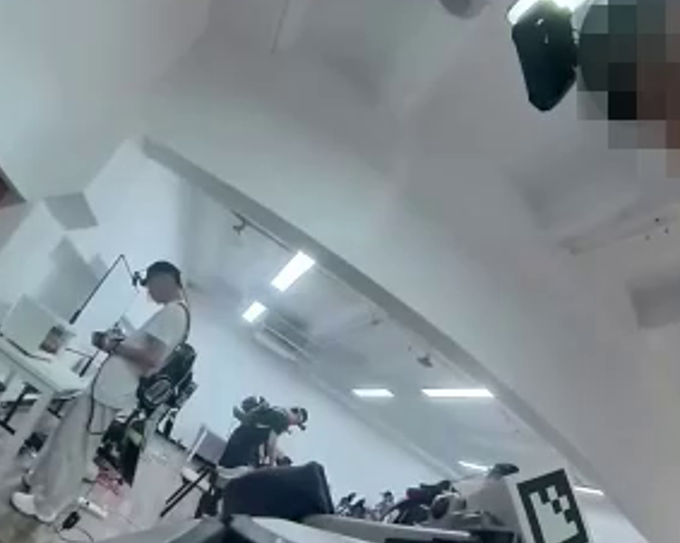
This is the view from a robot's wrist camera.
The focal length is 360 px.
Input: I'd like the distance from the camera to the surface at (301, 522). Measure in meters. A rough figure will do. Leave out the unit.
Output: 0.17
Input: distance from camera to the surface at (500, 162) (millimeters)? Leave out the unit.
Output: 2553
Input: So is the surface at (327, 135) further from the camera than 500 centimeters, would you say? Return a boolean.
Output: false
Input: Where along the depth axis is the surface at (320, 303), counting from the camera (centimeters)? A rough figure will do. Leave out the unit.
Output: 485
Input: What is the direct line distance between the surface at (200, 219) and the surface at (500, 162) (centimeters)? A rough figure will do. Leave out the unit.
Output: 321
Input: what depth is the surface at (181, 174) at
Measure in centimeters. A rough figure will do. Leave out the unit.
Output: 199
